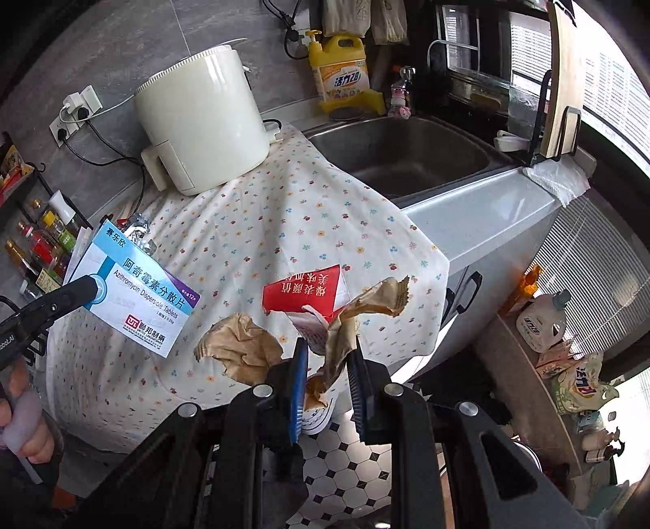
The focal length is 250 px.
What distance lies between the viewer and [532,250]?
1.346ft

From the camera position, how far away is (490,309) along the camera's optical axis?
0.603 m

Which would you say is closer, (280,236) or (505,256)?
(280,236)

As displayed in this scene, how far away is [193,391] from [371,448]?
0.938 m

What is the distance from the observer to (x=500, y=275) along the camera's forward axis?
1.332 ft

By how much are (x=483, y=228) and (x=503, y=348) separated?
2.389 feet

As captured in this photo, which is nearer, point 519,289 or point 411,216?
point 411,216

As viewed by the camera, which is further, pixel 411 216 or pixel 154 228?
pixel 154 228

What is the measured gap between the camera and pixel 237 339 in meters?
0.114

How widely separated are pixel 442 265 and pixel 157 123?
470mm

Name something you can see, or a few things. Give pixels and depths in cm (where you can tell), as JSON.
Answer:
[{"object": "red packet", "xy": [303, 287]}, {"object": "tiled floor", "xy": [337, 460], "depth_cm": 85.6}]

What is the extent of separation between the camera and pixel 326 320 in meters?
0.110

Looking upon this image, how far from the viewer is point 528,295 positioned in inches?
22.97

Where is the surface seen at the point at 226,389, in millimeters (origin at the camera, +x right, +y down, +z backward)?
(-105, 118, -234)

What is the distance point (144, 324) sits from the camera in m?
0.155

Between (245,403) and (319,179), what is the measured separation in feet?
1.042

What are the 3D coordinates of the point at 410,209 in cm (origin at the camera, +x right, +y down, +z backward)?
(10.6, -8.5, -28.8)

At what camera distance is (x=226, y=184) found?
40.5cm
